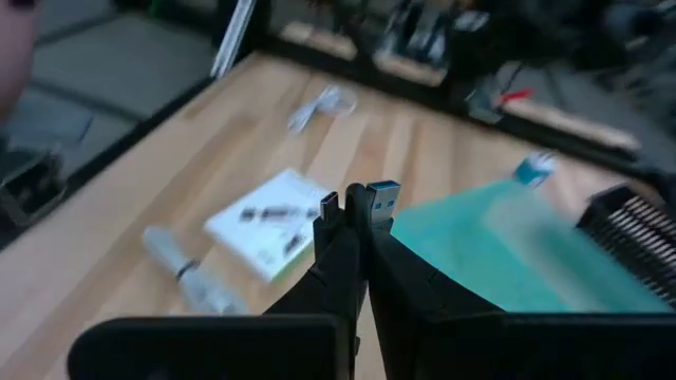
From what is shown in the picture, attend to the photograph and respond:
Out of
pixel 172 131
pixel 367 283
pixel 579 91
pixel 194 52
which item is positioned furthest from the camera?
pixel 579 91

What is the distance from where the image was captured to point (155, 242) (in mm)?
285

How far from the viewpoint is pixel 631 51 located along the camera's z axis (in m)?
0.276

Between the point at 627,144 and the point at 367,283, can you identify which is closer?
the point at 367,283

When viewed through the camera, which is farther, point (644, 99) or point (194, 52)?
point (644, 99)

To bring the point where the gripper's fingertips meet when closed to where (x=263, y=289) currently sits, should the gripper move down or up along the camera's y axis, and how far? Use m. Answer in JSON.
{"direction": "down", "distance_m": 0.069}

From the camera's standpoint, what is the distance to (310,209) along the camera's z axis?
0.351 m

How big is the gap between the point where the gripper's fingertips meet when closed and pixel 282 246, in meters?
0.214

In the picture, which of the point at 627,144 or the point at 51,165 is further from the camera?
the point at 627,144

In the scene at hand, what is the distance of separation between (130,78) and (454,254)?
479mm

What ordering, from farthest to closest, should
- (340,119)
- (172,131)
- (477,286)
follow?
(340,119) > (172,131) > (477,286)

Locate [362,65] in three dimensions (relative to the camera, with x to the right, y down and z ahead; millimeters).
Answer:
(46, -211, 598)

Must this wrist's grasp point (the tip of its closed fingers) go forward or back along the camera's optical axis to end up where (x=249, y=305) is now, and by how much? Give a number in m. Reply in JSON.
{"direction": "forward", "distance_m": 0.173}

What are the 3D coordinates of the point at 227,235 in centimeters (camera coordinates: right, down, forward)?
(-9.7, 4.4, 30.9)

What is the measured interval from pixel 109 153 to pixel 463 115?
0.523m

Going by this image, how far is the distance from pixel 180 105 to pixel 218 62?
118 mm

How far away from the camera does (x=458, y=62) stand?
550 mm

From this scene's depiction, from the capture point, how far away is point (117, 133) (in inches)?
15.22

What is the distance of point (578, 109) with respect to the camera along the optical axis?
2832 mm

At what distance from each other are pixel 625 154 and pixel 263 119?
2.066 ft

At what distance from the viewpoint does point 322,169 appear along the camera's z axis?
16.73 inches

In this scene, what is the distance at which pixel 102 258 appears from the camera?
282 mm

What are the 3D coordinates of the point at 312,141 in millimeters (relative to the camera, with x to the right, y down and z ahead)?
(-32, -60, 460)

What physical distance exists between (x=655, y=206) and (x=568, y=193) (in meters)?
0.097

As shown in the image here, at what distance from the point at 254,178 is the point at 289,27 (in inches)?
16.92

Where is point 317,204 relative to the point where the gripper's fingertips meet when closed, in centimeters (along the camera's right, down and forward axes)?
(-3.0, -0.1, 25.0)

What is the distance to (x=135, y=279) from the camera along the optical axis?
0.276 m
